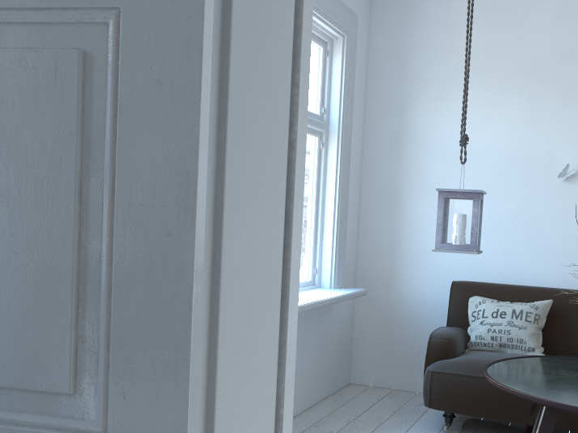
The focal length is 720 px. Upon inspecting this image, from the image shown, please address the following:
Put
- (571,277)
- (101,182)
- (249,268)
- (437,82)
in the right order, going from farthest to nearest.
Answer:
1. (437,82)
2. (571,277)
3. (249,268)
4. (101,182)

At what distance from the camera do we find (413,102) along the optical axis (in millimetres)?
5022

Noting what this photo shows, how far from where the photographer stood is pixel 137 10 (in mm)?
1017

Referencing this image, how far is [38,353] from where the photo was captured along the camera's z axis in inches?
41.5

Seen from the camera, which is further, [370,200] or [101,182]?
[370,200]

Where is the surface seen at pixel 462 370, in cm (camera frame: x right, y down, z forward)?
(97, 86, 391)

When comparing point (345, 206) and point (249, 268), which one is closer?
point (249, 268)

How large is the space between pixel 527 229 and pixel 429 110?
3.49 ft

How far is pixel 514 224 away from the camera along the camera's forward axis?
4717mm

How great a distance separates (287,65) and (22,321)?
1.94ft

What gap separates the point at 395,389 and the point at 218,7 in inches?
171

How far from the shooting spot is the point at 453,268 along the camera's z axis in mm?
4879

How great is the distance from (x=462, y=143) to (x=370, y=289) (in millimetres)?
1788

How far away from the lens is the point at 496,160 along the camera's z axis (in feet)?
15.7

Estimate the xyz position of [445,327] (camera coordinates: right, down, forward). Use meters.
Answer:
(0.98, 0.70, 4.43)

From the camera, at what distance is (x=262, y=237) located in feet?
3.89

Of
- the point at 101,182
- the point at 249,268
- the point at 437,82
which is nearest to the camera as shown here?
the point at 101,182

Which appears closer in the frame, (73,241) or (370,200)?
(73,241)

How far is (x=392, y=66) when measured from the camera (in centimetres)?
509

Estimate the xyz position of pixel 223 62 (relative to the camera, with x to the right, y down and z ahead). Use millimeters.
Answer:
(-95, -223, 1069)

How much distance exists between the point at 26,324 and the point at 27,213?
0.16 metres

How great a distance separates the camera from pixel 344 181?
467 centimetres

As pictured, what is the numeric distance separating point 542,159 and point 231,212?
399 cm
